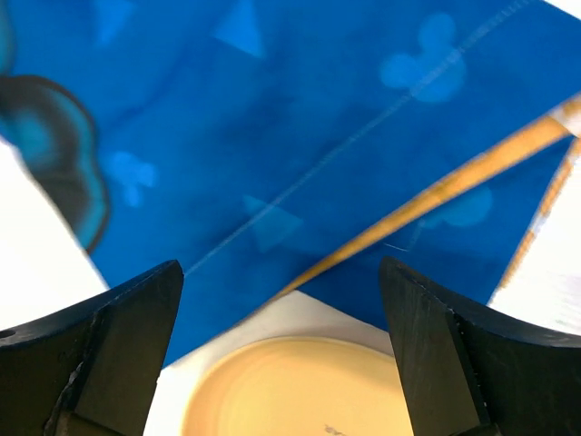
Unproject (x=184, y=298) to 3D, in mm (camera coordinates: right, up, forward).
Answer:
(-72, -52, 240)

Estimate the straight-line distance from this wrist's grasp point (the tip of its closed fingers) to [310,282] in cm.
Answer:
6.0

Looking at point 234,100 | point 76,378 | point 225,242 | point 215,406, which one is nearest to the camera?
point 76,378

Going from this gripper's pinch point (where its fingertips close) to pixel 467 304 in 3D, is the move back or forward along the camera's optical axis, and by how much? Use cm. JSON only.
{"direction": "back", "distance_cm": 5.6}

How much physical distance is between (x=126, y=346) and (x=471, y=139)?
0.524 ft

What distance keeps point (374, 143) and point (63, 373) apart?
154mm

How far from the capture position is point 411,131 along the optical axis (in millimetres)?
171

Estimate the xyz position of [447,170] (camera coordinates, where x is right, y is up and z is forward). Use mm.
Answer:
(73, 24, 168)

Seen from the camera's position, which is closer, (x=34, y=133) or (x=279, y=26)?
(x=279, y=26)

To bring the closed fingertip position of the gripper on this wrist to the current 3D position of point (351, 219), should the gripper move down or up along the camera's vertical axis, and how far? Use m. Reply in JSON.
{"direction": "up", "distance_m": 0.020}

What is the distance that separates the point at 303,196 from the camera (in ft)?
0.65

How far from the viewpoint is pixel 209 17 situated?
0.648 feet

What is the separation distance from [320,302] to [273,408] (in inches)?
3.20

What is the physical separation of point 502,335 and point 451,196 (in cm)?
11.3

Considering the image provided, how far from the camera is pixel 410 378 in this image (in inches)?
4.39

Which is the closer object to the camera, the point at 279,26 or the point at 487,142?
the point at 487,142

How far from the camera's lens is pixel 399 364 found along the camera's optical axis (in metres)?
0.12

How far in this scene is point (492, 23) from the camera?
0.15 m

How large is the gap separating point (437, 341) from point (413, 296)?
0.062ft

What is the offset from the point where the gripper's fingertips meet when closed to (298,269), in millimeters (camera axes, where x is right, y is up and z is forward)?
(9, -9, 58)

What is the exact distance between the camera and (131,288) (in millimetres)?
108

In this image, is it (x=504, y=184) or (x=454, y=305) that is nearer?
(x=454, y=305)

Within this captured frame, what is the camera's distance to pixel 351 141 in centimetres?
18.3

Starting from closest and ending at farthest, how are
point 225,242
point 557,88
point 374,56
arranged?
point 557,88, point 374,56, point 225,242

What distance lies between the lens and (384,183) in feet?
0.59

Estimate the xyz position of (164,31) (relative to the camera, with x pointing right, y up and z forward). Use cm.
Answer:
(-7.5, 11.1, 20.9)

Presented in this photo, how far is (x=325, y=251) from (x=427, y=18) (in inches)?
4.82
